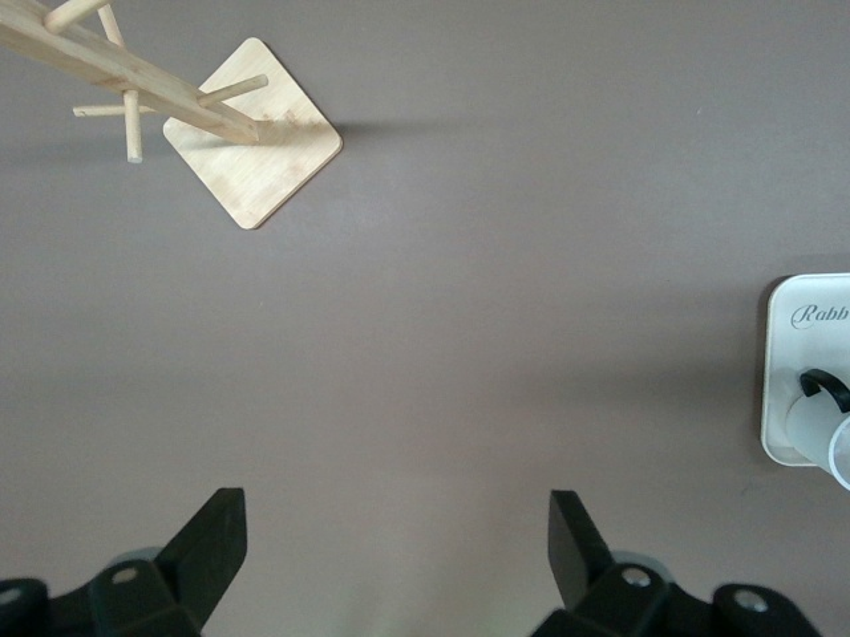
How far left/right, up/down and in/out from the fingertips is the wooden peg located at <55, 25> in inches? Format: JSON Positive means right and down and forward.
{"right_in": -8.2, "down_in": -8.8, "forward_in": 6.1}

